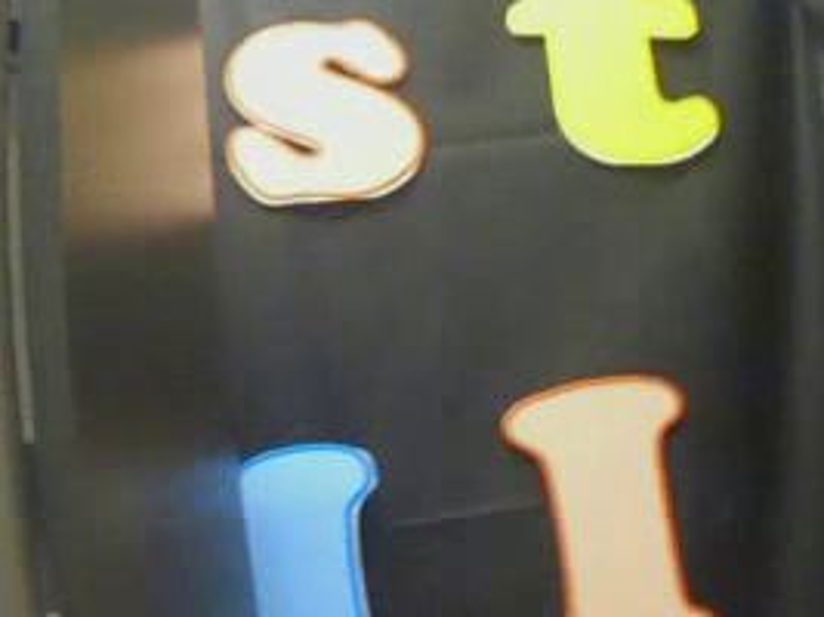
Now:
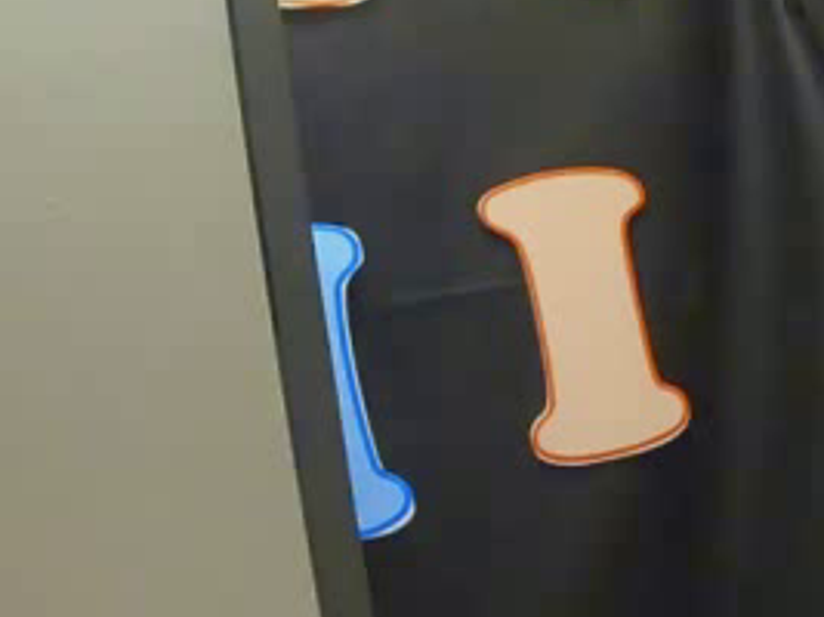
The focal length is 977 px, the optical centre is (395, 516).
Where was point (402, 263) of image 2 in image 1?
[417, 483]
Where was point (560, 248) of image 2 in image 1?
[587, 465]
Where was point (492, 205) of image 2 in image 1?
[517, 419]
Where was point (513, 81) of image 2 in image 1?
[550, 279]
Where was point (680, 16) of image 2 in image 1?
[735, 196]
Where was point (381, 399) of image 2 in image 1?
out of view
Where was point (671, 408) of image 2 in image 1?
out of view
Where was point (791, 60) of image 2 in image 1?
out of view
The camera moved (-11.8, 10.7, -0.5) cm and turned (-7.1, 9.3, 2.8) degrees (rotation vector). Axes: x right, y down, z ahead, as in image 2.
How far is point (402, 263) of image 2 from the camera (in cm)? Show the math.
In image 1: (417, 483)
Lens distortion: too large to triangulate
Depth by eye ≈ 77.2 cm
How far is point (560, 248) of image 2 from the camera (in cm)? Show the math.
In image 1: (587, 465)
Lens distortion: too large to triangulate
Depth by eye ≈ 80.8 cm
